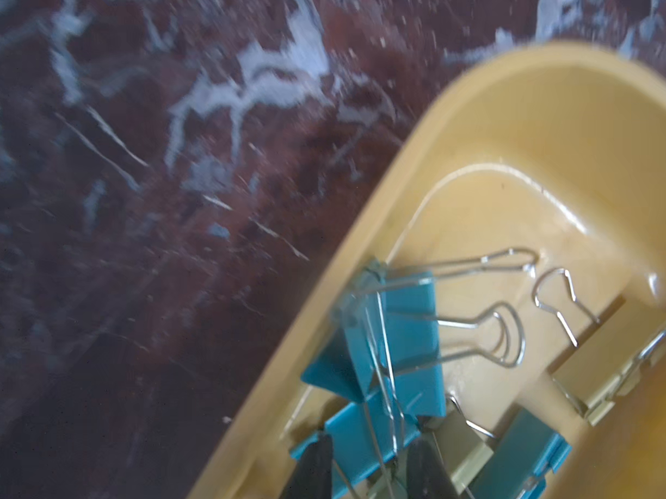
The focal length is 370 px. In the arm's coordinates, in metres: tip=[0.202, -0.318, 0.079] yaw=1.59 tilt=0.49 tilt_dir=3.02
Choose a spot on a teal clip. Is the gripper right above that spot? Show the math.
Teal clip: pixel (509, 484)
Spot straight below the gripper: (359, 399)
Offset right in the picture ≈ 0.059 m
Offset up in the picture ≈ -0.034 m
Picture right, in the arm's axes = (cos(yaw), sin(yaw)) = (cos(1.59), sin(1.59)) = (-0.019, 1.000)
Picture up, in the arm's axes = (-sin(yaw), cos(yaw)) = (-1.000, -0.019)
Move = offset right * picture right + offset up * picture up = 0.059 * (-0.019, 1.000) + (-0.034) * (-1.000, -0.019) = (0.033, 0.060) m
New position = tip + move = (0.202, -0.318) + (0.033, 0.060) = (0.235, -0.258) m
Length of the move = sqrt(0.033^2 + 0.060^2) = 0.068 m
Lined up (within 0.02 m)? 0.068 >= 0.02, so no
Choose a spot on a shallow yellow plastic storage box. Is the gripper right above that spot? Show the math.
Shallow yellow plastic storage box: pixel (563, 156)
Spot straight below the gripper: (359, 399)
Offset right in the picture ≈ 0.082 m
Offset up in the picture ≈ 0.087 m
Picture right, in the arm's axes = (cos(yaw), sin(yaw)) = (cos(1.59), sin(1.59)) = (-0.019, 1.000)
Picture up, in the arm's axes = (-sin(yaw), cos(yaw)) = (-1.000, -0.019)
Move = offset right * picture right + offset up * picture up = 0.082 * (-0.019, 1.000) + 0.087 * (-1.000, -0.019) = (-0.089, 0.080) m
New position = tip + move = (0.202, -0.318) + (-0.089, 0.080) = (0.113, -0.238) m
Length of the move = sqrt((-0.089)^2 + 0.080^2) = 0.120 m
Lined up (within 0.02 m)? 0.120 >= 0.02, so no
